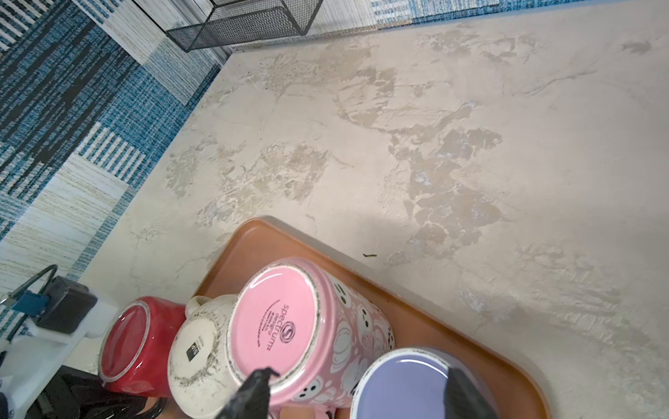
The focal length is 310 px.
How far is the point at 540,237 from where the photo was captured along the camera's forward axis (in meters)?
0.254

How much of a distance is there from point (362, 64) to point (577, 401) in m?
0.456

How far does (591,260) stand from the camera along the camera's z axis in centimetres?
22.9

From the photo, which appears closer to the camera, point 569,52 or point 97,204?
point 569,52

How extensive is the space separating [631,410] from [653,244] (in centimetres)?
11.1

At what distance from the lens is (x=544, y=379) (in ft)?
0.695

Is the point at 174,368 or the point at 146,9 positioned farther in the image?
the point at 146,9

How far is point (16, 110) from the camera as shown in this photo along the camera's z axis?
0.564 meters

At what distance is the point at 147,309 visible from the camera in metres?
0.309

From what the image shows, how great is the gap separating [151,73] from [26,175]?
0.938 feet

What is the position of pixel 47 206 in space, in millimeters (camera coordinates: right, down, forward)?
(-523, -4, 614)

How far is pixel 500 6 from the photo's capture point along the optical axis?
16.53 inches

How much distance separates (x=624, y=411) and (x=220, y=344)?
282 millimetres

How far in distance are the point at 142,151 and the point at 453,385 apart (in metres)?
0.792

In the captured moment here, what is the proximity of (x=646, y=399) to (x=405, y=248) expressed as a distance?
195 mm

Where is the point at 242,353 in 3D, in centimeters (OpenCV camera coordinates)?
(-5.8, 8.6, 20.3)

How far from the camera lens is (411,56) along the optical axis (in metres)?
0.442

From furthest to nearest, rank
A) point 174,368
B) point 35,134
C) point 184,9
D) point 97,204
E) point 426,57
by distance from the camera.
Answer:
point 184,9 → point 97,204 → point 35,134 → point 426,57 → point 174,368

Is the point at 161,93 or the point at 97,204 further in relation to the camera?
the point at 161,93

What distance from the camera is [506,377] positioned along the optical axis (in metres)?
0.220

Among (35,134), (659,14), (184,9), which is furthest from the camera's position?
(184,9)

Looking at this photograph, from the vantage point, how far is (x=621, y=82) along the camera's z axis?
0.915 feet

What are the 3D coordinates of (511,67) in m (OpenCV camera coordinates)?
(0.206, -0.154, 0.348)
